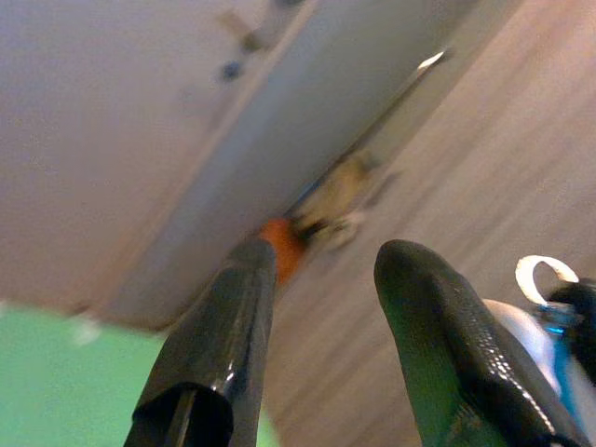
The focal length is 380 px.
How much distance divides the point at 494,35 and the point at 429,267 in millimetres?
998

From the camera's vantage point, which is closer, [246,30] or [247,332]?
[247,332]

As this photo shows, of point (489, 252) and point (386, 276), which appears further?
point (489, 252)

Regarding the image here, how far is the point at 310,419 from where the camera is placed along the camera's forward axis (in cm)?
85.5

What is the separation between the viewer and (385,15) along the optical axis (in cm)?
99.7

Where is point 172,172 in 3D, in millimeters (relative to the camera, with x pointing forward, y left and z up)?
(877, 295, 116)

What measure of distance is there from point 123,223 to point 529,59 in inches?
38.50

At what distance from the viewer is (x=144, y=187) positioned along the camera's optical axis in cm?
85.8

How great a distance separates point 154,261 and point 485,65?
3.084ft

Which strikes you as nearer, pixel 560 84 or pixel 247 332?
pixel 247 332

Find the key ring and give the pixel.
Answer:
(545, 270)

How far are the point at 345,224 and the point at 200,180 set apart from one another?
0.369 m

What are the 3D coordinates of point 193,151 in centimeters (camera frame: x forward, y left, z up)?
(87.6, 24.8, 16.5)

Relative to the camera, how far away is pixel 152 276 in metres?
1.027

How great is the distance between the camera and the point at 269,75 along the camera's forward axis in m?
0.880

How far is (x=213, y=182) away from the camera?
96.6 cm

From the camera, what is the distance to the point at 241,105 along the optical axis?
88.3cm

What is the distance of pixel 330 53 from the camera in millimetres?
958
